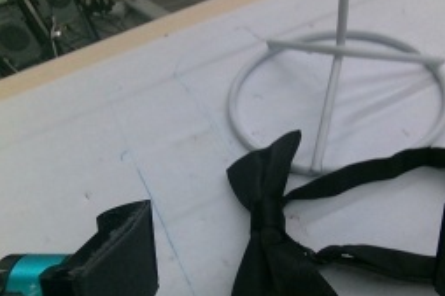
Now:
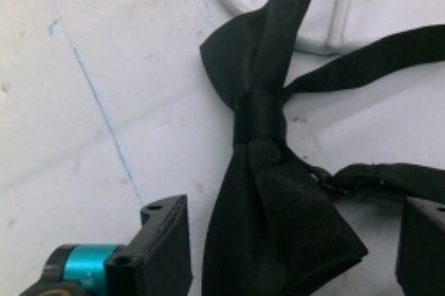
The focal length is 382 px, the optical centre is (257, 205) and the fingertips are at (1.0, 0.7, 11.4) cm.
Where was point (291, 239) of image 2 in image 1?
[288, 291]
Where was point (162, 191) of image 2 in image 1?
[199, 264]
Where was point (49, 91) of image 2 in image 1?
[120, 198]
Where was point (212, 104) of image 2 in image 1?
[235, 207]
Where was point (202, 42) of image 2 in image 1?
[228, 167]
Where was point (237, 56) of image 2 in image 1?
[252, 176]
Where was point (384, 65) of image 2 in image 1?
[349, 182]
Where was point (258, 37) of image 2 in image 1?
[266, 164]
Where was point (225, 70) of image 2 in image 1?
[244, 185]
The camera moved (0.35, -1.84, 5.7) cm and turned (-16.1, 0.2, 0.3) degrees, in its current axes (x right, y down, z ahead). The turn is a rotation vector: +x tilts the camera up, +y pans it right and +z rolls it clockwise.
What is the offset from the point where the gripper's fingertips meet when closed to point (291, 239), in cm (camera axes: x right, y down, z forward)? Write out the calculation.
In image 1: (288, 291)
Lens distortion: small
Corrected for the turn = (288, 291) rotated by (16.1, -0.2, -0.3) degrees = (286, 182)
Parallax in y = 182 − 239 = -57 px
Pixels from centre = 182 − 205 = -23 px
Depth = (focal length × move down − pixels from centre × move ahead) / parallax = (382 × (-1.84) − (-23) × 5.7) / (-57) = (-702.88 − (-131.1)) / (-57) = -571.78 / (-57) = 10.0 cm
Right of the camera = (x − centre x) × depth / focal length = (291 − 257) × 10.0 / 382 = 0.9 cm
Down from the camera = (y − centre y) × depth / focal length = (239 − 205) × 10.0 / 382 = 0.9 cm
Offset = (right, down, depth) − fingertips = (0.9, 0.9, 10.0) − (1.0, 0.7, 11.4) = (-0.1, 0.2, -1.4) cm
Between the fingers? yes
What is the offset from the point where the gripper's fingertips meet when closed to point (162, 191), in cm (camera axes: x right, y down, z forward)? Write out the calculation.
In image 1: (199, 264)
Lens distortion: small
Corrected for the turn = (199, 264) rotated by (16.1, -0.2, -0.3) degrees = (198, 156)
Parallax in x = 198 − 162 = 36 px
Pixels from centre = 198 − 257 = -59 px
Depth = (focal length × move right − pixels from centre × move ahead) / parallax = (382 × 0.35 − (-59) × 5.7) / 36 = (133.7 − (-336.3)) / 36 = 470 / 36 = 13.1 cm
Right of the camera = (x − centre x) × depth / focal length = (162 − 257) × 13.1 / 382 = -3.3 cm
Down from the camera = (y − centre y) × depth / focal length = (191 − 205) × 13.1 / 382 = -0.5 cm
Offset = (right, down, depth) − fingertips = (-3.3, -0.5, 13.1) − (1.0, 0.7, 11.4) = (-4.3, -1.2, 1.7) cm
Between the fingers? no
